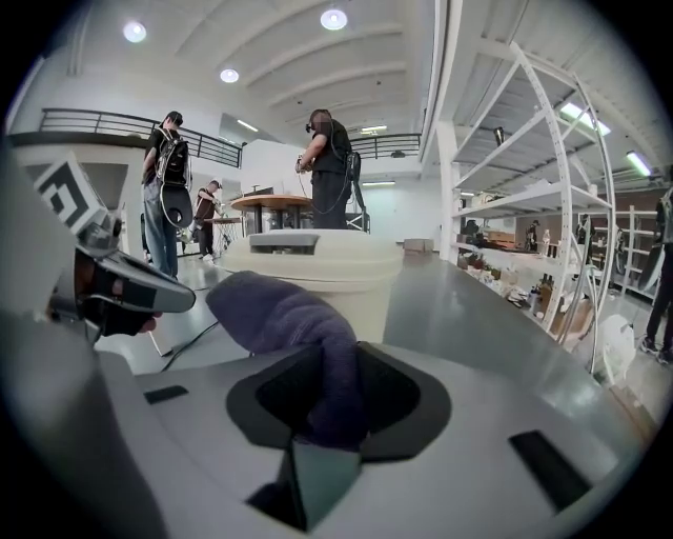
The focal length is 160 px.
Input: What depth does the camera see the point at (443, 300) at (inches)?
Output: 35.9 in
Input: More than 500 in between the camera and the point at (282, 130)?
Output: no
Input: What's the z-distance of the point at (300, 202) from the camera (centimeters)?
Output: 145.6 cm
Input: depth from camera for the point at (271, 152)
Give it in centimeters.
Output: 389.3 cm
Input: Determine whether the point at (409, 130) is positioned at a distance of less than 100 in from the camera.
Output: no
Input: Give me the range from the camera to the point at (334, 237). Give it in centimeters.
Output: 13.1 cm
